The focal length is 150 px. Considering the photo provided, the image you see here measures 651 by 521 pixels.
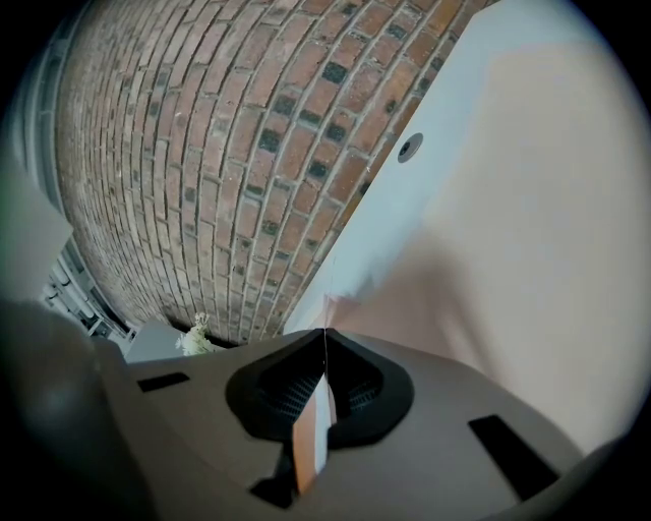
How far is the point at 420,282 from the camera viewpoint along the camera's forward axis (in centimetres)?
12.7

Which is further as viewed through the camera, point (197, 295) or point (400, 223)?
point (197, 295)

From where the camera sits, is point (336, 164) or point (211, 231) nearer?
point (336, 164)

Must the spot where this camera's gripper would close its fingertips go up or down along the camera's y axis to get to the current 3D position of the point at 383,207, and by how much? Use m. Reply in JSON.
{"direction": "up", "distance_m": 0.132}

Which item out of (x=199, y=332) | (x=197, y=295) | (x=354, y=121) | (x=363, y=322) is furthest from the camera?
(x=197, y=295)

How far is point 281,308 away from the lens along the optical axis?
582 millimetres

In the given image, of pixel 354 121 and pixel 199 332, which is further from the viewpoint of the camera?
pixel 199 332

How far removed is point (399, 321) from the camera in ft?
0.438

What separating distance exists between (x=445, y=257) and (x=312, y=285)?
0.386 m

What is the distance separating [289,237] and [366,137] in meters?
0.297

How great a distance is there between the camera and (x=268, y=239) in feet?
1.313

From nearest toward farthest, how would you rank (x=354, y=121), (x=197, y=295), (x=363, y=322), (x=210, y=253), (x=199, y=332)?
(x=363, y=322) → (x=354, y=121) → (x=199, y=332) → (x=210, y=253) → (x=197, y=295)

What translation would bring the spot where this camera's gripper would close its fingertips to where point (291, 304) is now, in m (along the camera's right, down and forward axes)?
(-0.124, 0.134, 0.458)

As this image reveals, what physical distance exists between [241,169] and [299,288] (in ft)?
1.276

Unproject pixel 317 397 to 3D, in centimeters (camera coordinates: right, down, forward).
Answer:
(-1.2, 22.2, 19.1)

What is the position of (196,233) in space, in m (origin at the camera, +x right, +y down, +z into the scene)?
(-0.382, -0.066, 0.376)

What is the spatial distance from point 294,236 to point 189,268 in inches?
16.77

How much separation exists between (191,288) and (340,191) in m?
0.679

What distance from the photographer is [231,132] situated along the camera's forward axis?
0.799 feet

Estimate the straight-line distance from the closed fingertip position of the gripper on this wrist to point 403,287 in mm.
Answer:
96

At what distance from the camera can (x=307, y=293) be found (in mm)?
481

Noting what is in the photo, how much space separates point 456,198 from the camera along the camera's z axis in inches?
4.43

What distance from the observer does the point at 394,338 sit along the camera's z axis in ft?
0.426

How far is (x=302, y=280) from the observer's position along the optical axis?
491mm

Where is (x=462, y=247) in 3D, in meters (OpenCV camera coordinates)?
(0.107, -0.006, 0.098)

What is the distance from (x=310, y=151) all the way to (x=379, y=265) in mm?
264

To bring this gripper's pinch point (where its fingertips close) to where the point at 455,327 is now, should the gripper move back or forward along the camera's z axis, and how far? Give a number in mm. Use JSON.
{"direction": "back", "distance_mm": 23}
